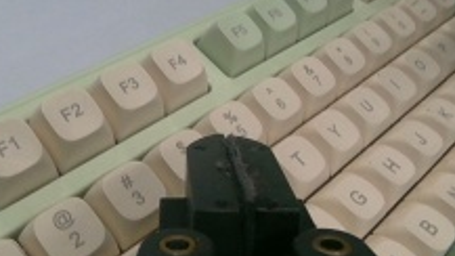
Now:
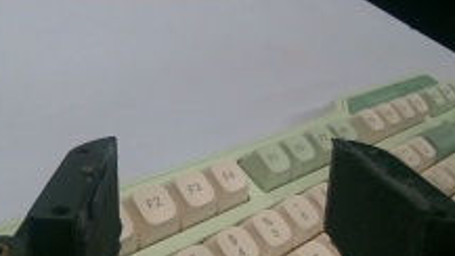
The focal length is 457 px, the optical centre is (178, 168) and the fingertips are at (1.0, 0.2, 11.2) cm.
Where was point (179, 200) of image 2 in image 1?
[107, 104]
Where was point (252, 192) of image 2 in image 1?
[214, 79]
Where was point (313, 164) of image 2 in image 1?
[294, 34]
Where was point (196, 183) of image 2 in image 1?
[131, 79]
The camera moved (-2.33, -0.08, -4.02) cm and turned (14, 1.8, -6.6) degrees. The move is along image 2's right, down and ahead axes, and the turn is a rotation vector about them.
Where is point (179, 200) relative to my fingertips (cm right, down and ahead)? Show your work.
In image 1: (107, 104)
Lens distortion: small
With the camera's turn undone = (107, 104) rotated by (-14, -1.8, 6.6) degrees = (94, 207)
Shift in x = 94 − 179 = -85 px
Pixels from centre = 94 − 178 = -84 px
Depth = (focal length × move right − pixels from centre × move ahead) / shift = (457 × (-2.33) − (-84) × (-4.02)) / (-85) = (-1064.81 − 337.68) / (-85) = -1402.49 / (-85) = 16.5 cm
Right of the camera = (x − centre x) × depth / focal length = (179 − 178) × 16.5 / 457 = 0.0 cm
Down from the camera = (y − centre y) × depth / focal length = (200 − 168) × 16.5 / 457 = 1.2 cm
Offset = (right, down, depth) − fingertips = (0.0, 1.2, 16.5) − (1.0, 0.2, 11.2) = (-1.0, 1.0, 5.3) cm
Is that point where the fingertips would close? no
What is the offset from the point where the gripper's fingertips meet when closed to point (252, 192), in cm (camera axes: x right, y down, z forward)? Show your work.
In image 1: (214, 79)
Lens distortion: small
With the camera's turn undone = (214, 79) rotated by (-14, -1.8, 6.6) degrees = (203, 195)
Shift in x = 203 − 252 = -49 px
Pixels from centre = 203 − 178 = 25 px
Depth = (focal length × move right − pixels from centre × move ahead) / shift = (457 × (-2.33) − 25 × (-4.02)) / (-49) = (-1064.81 − (-100.5)) / (-49) = -964.31 / (-49) = 19.7 cm
Right of the camera = (x − centre x) × depth / focal length = (252 − 178) × 19.7 / 457 = 3.2 cm
Down from the camera = (y − centre y) × depth / focal length = (192 − 168) × 19.7 / 457 = 1.0 cm
Offset = (right, down, depth) − fingertips = (3.2, 1.0, 19.7) − (1.0, 0.2, 11.2) = (2.2, 0.8, 8.5) cm
Is that point where the fingertips would close? no
